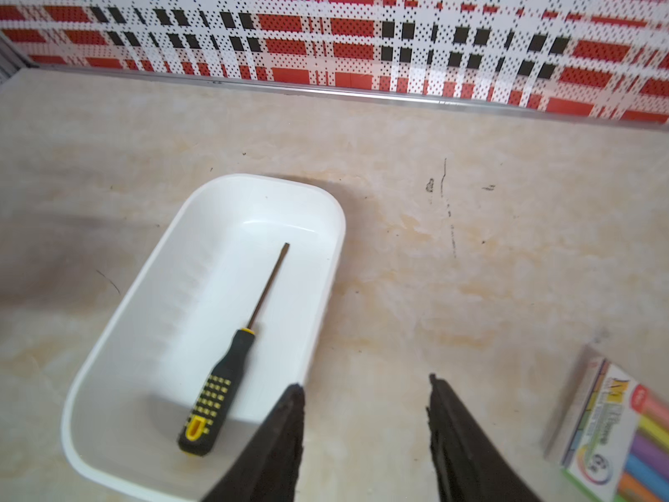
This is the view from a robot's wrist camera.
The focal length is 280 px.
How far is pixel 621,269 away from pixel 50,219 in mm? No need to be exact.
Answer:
Approx. 691 millimetres.
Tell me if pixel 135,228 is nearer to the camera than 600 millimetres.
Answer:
Yes.
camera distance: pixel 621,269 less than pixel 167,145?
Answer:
Yes.
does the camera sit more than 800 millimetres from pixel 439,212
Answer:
No.
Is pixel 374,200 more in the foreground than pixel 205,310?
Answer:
No.
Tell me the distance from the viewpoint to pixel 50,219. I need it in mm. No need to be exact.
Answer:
Approx. 398 millimetres.
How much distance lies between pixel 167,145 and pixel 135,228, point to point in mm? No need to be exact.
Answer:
Approx. 135 millimetres.
